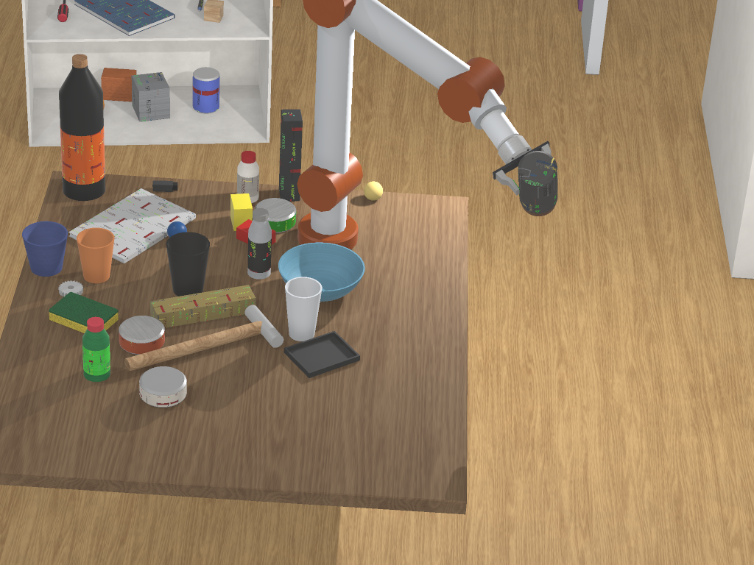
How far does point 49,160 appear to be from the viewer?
18.506ft

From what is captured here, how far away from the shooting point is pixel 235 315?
13.302 ft

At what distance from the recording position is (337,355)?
3.96 meters

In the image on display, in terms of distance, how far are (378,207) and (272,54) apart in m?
1.88

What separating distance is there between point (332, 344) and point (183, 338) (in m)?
0.28

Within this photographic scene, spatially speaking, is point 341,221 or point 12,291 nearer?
point 341,221

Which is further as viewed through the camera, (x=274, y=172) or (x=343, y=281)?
(x=274, y=172)

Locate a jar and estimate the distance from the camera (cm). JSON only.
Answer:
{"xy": [537, 183], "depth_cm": 387.0}

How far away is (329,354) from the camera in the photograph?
3.96 metres

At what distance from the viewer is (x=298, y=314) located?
3955 millimetres

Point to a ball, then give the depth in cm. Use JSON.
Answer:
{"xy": [176, 228], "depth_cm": 422.9}

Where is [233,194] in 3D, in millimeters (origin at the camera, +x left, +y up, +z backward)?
(291, 179, -4310)

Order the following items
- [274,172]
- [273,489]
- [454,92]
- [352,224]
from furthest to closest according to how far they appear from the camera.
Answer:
1. [274,172]
2. [352,224]
3. [454,92]
4. [273,489]

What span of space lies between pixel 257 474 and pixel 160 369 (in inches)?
12.08

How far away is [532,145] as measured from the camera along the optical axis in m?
5.83

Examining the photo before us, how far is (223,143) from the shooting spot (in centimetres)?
575.3

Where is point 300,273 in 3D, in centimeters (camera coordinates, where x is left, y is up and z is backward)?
(15.0, 1.8, -416.2)

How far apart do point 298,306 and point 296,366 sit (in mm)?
112

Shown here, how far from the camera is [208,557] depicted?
4.40m
